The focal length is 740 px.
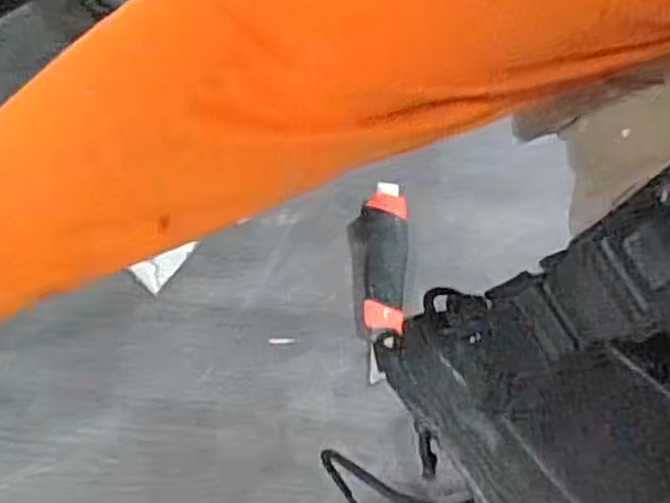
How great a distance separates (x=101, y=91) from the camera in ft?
0.951

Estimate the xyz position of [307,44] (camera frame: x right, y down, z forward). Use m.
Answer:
(-0.011, -0.077, 0.275)

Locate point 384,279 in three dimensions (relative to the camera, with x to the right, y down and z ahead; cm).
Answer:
(3.7, 2.3, 62.9)

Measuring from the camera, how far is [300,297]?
61.2 centimetres

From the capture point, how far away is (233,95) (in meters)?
0.288

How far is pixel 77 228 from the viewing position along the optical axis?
33.0cm

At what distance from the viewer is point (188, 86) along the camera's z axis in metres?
0.287

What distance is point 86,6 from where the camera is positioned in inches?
19.65

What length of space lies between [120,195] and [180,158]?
1.41 inches

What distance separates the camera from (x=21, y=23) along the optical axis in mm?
486

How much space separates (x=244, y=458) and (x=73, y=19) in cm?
34.1

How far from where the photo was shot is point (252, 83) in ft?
0.935

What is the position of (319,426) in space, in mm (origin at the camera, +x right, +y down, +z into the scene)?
(-15, 133, 571)

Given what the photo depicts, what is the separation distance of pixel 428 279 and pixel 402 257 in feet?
0.090

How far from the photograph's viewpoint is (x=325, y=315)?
612 mm

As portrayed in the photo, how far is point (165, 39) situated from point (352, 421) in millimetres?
372

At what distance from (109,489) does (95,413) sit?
0.184 feet

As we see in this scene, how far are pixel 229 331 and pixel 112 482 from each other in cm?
14.5
